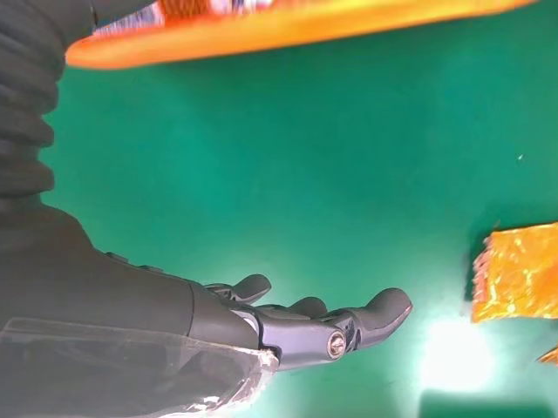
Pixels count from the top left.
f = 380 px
Checking: how far is the surface at (x=147, y=78) from my camera right now? [cm] Tell me briefly.
Answer:
The camera depth at the surface at (x=147, y=78) is 24.2 centimeters.
Report the point-to-point distance between the surface at (x=375, y=38) and the surface at (x=146, y=82). [cm] Answer in a sentence.
Answer:
The real-world distance between the surface at (x=375, y=38) and the surface at (x=146, y=82) is approximately 14.3 centimeters.
What's the distance between the surface at (x=485, y=23) and the surface at (x=119, y=244)? [cm] Answer in a sentence.
Answer:
As the crow flies, the surface at (x=485, y=23) to the surface at (x=119, y=244) is 32.1 centimeters.
What's the depth to the surface at (x=360, y=296)? [cm] Answer in a sentence.
Answer:
The camera is separated from the surface at (x=360, y=296) by 36.2 centimeters.
How big is the depth gap between the surface at (x=119, y=244) and the surface at (x=375, y=38)? [cm] Answer in a sentence.
Answer:
Along the depth axis, the surface at (x=119, y=244) lies beyond the surface at (x=375, y=38) by 13.0 centimeters.
How far is the surface at (x=146, y=82) from where the picture was taken? [cm] Tell me briefly.
Answer:
The depth of the surface at (x=146, y=82) is 24.3 centimeters.
So how far away from us is the surface at (x=485, y=23) in this picture? [cm] Tell me briefly.
Answer:
The surface at (x=485, y=23) is at a depth of 20.1 centimeters.
